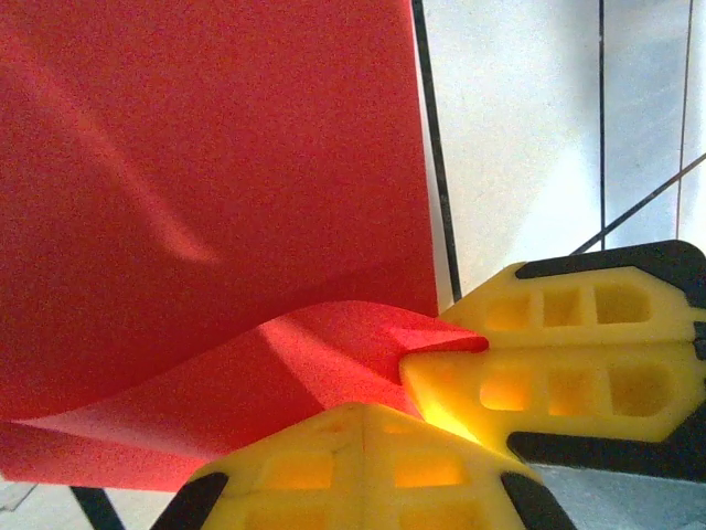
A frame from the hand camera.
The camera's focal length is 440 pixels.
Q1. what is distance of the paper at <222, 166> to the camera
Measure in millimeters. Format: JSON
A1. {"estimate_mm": 81}

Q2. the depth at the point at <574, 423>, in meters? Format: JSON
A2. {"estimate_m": 0.08}

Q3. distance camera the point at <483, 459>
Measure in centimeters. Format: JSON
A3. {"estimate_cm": 7}

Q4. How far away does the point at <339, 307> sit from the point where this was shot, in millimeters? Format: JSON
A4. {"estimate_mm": 93}

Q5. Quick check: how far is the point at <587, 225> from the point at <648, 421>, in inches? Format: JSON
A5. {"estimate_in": 5}

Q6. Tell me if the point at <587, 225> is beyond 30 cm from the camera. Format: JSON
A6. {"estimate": false}

